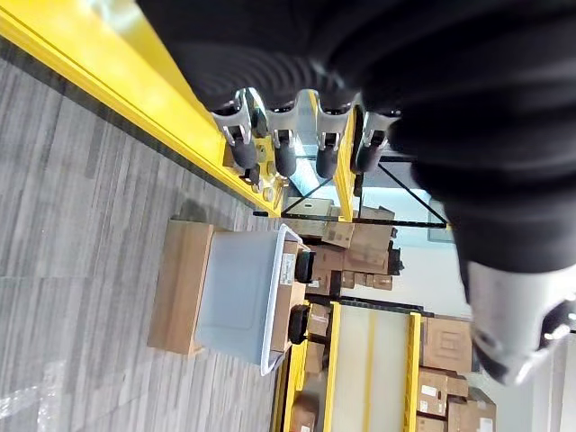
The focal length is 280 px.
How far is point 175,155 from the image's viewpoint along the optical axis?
1195 mm

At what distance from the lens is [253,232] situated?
108.5 centimetres

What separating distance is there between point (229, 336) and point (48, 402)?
0.518m

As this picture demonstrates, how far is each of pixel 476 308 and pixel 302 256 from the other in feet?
3.242

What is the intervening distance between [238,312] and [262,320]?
0.333 feet

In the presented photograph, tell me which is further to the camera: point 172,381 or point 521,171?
point 172,381

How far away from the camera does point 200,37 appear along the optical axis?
6.9 cm

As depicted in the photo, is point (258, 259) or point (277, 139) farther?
point (258, 259)

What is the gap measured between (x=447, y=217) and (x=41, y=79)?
3.257 ft

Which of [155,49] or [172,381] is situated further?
[172,381]

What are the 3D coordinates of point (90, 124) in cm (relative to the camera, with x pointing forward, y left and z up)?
(83.2, 60.3, 32.0)

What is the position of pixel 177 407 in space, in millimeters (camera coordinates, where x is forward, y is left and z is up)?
(1309, 542, -812)

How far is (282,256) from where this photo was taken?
1.053 meters

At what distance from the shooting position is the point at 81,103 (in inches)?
31.54

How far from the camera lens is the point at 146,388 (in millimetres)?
1110

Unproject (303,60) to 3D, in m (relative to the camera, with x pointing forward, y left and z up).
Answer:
(0.073, -0.002, 0.045)

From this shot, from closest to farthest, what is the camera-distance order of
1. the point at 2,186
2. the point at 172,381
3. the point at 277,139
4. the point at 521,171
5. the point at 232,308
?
the point at 521,171 → the point at 277,139 → the point at 2,186 → the point at 232,308 → the point at 172,381

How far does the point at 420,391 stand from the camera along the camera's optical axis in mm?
2457

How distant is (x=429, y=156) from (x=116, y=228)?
1.075 meters

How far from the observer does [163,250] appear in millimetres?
1139

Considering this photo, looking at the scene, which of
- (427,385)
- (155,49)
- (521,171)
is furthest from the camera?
(427,385)

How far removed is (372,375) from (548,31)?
3.194 meters

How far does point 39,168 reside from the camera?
706 millimetres
